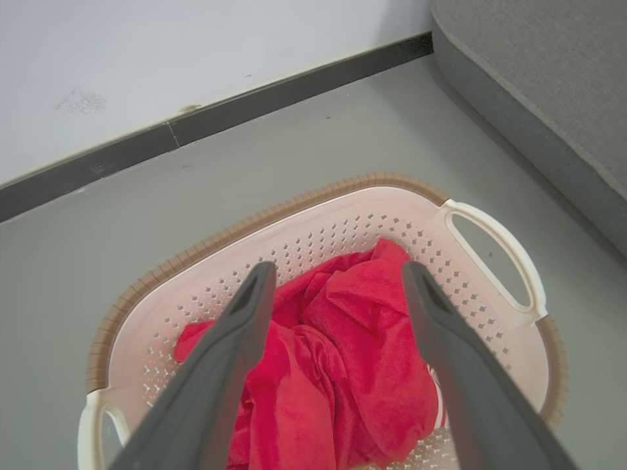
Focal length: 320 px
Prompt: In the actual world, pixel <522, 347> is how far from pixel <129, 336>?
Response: 282 mm

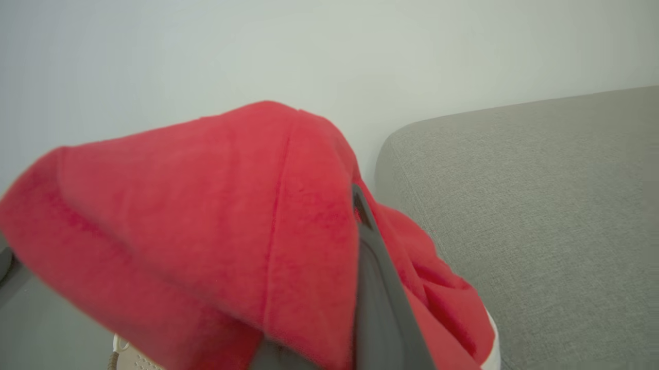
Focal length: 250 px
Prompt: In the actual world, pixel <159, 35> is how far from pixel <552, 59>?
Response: 802 mm

